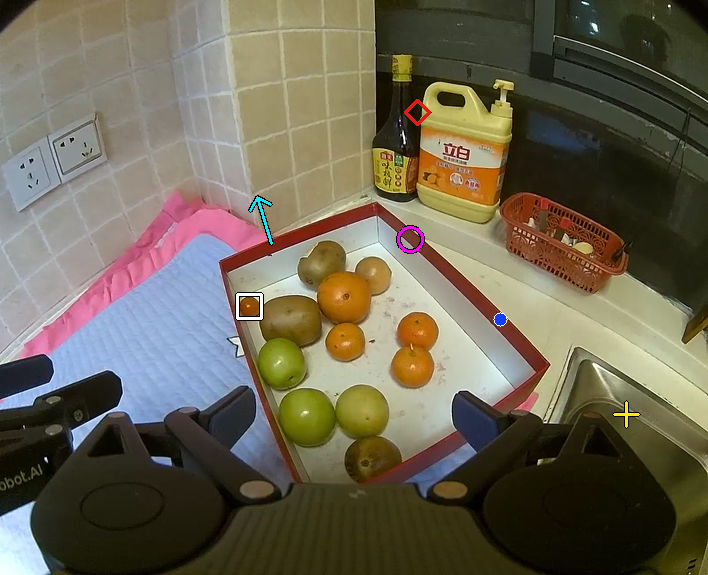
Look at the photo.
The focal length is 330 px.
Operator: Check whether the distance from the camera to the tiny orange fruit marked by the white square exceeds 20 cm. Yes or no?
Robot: yes
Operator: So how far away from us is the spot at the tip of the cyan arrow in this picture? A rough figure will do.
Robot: 44 cm
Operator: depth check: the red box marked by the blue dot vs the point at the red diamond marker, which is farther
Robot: the point at the red diamond marker
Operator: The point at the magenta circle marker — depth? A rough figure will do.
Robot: 40 cm
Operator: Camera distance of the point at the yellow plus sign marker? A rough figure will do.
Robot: 33 cm
